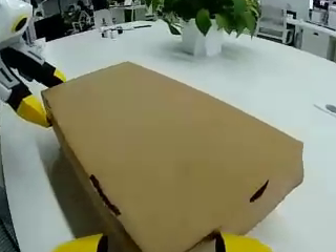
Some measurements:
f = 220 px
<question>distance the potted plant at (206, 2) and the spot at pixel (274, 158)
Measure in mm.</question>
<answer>Estimated: 576 mm.</answer>
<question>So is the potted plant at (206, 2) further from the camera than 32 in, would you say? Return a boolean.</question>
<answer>False</answer>
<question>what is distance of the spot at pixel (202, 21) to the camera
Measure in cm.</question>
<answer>55.4 cm.</answer>
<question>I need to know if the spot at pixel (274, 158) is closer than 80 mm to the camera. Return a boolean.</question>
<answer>False</answer>
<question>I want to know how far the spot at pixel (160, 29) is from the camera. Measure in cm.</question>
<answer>Roughly 121.2 cm from the viewpoint.</answer>
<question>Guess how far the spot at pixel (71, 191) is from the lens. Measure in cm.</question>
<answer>Depth: 24.5 cm.</answer>
